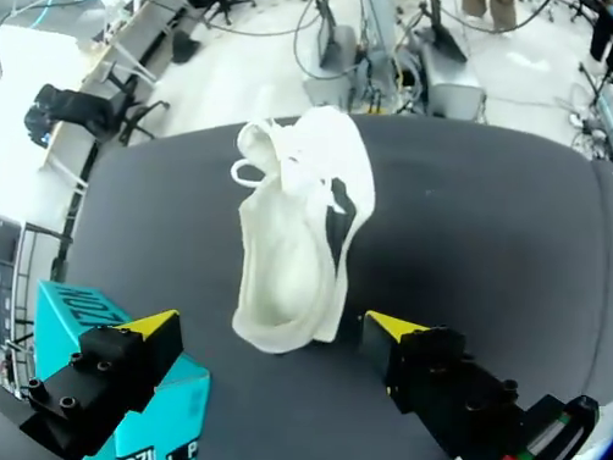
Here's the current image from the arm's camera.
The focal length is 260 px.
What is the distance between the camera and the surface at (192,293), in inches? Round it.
~14 in

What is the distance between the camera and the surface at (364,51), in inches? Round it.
~38 in

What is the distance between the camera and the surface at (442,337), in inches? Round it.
~3 in

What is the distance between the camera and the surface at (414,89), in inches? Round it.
~37 in

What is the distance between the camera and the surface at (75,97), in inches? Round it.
~44 in

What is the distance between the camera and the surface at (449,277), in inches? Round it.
~10 in

